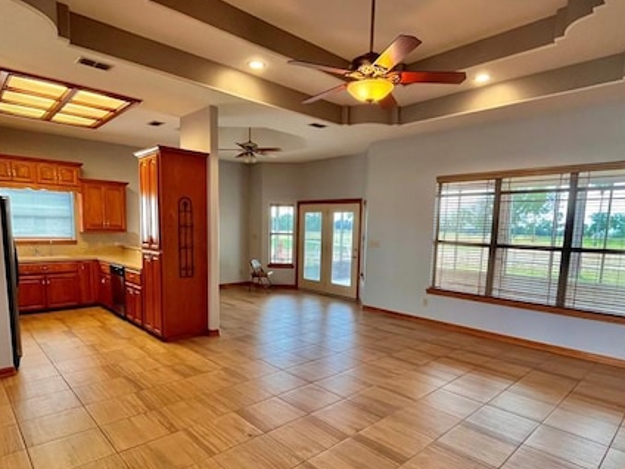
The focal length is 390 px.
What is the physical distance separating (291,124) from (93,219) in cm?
407

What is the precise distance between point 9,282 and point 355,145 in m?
5.40

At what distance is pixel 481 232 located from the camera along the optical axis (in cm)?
547

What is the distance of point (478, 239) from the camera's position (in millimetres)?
5497

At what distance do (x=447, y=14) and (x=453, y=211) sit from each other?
114 inches

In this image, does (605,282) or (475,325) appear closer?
(605,282)

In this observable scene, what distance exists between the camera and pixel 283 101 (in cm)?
470

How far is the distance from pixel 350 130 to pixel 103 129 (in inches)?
151

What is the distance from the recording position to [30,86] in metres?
4.35

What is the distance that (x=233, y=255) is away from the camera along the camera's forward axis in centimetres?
916

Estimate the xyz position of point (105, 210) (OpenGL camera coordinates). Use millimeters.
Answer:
(-3766, 403, -7127)

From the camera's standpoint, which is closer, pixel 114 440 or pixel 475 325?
pixel 114 440

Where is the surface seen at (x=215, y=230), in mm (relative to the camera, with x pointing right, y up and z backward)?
(-1239, 21, -5012)

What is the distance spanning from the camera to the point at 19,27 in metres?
2.98

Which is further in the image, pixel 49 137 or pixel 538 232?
pixel 49 137

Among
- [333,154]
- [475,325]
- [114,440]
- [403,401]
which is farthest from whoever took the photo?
[333,154]

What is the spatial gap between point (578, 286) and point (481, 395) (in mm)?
2211

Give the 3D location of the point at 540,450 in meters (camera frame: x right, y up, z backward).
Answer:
(1.55, -1.48, -2.51)

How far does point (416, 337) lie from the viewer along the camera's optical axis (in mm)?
5179

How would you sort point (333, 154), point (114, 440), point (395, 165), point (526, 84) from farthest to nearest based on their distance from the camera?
1. point (333, 154)
2. point (395, 165)
3. point (526, 84)
4. point (114, 440)

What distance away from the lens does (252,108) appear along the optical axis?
4.81 m

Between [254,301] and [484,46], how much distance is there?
5392mm

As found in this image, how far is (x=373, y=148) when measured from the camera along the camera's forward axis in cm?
679
